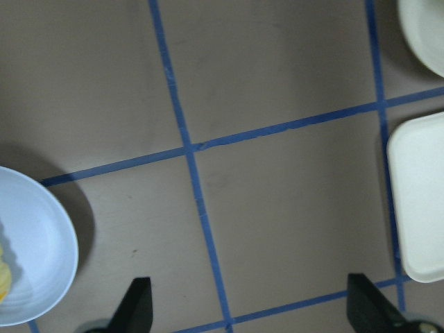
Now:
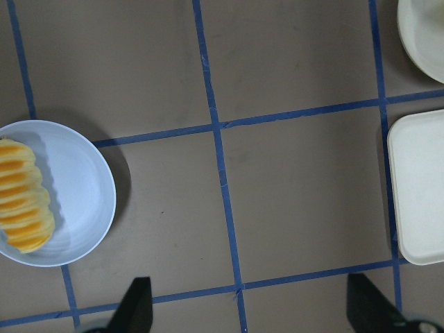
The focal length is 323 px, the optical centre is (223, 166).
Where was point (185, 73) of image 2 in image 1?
[145, 89]
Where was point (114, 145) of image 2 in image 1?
[70, 181]
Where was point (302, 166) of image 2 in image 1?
[291, 187]
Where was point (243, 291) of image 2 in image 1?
[234, 325]
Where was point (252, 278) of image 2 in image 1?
[244, 311]
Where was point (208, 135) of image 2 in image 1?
[180, 160]
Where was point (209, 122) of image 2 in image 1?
[180, 145]
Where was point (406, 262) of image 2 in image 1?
[410, 280]
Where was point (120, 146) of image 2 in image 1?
[77, 182]
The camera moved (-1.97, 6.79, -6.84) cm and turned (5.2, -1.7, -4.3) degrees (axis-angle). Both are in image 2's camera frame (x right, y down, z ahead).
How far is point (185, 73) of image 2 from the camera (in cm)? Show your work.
Match in image 1: (145, 89)
Lens distortion: small
Without the rotation = (145, 89) rotated by (-5.2, 1.7, 4.3) degrees = (161, 115)
Parallax in y = 115 - 73 = 42 px
Pixels from centre = 115 - 166 = -51 px
Depth = (focal length * move down - pixels from centre * move ahead) / parallax = (323 * 6.79 - (-51) * (-6.84)) / 42 = (2193.17 - 348.84) / 42 = 1844.33 / 42 = 43.9 cm
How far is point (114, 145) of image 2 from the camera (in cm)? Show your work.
Match in image 1: (70, 181)
Lens distortion: small
Without the rotation = (70, 181) rotated by (-5.2, 1.7, 4.3) degrees = (79, 199)
Parallax in y = 199 - 145 = 54 px
Pixels from centre = 199 - 166 = 33 px
Depth = (focal length * move down - pixels from centre * move ahead) / parallax = (323 * 6.79 - 33 * (-6.84)) / 54 = (2193.17 - (-225.72)) / 54 = 2418.89 / 54 = 44.8 cm
